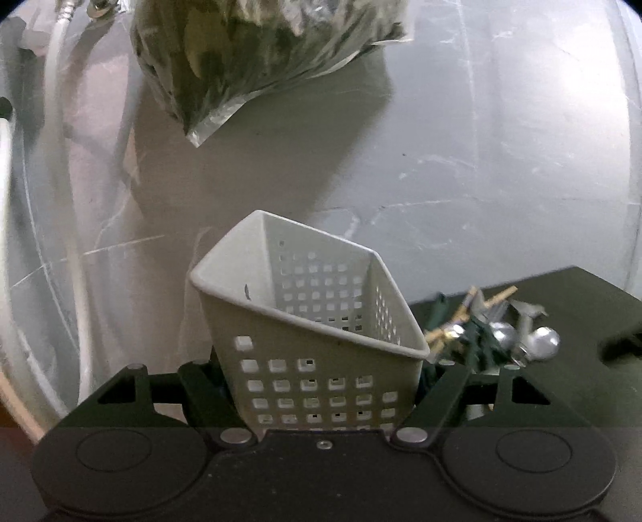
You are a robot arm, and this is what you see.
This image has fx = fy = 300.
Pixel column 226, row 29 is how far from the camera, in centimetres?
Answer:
12.5 cm
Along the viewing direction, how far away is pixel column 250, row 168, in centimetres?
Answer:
30.5 cm
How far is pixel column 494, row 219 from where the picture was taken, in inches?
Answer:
16.2 in
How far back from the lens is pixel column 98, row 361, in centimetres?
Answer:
34.1 cm
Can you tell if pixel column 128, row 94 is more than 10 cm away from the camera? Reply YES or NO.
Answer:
YES
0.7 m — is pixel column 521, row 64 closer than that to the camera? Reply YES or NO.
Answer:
YES
